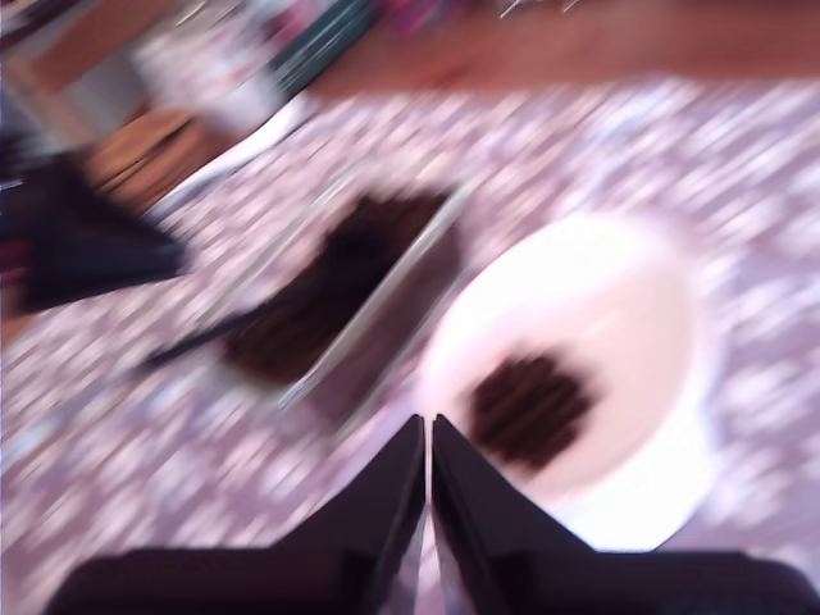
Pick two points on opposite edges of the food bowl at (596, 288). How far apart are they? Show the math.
Actual size ≈ 13.1 cm
Edges: (483, 272), (709, 455)
Size in the image = √((709 - 483)² + (455 - 272)²) = 291 px
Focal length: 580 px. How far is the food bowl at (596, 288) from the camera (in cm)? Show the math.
Distance from the camera = focal length × actual size / size in the image = 580 × 13.1 / 291 = 26.1 cm
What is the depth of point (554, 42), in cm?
56.5
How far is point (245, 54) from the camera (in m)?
0.68
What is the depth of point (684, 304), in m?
0.22
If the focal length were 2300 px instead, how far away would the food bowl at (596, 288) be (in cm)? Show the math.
Distance from the camera = focal length × actual size / size in the image = 2300 × 13.1 / 291 = 103.5 cm
